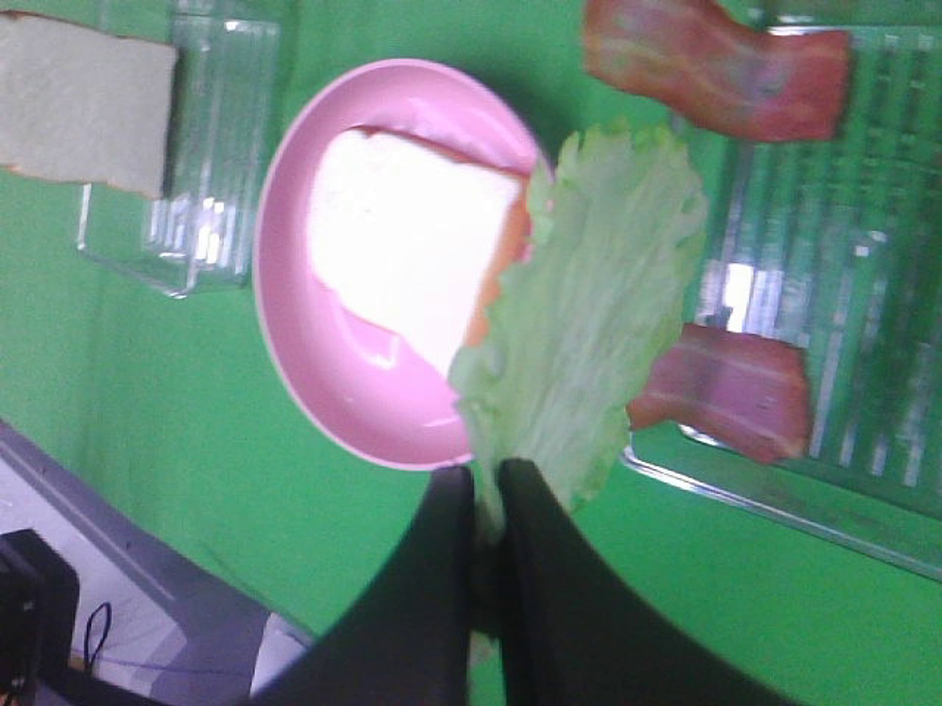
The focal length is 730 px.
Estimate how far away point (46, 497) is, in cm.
122.7
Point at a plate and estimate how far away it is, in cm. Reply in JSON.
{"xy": [348, 371], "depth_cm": 42.3}
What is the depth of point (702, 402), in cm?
30.7
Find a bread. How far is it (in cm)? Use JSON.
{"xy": [83, 91], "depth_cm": 46.9}
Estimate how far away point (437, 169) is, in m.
0.355
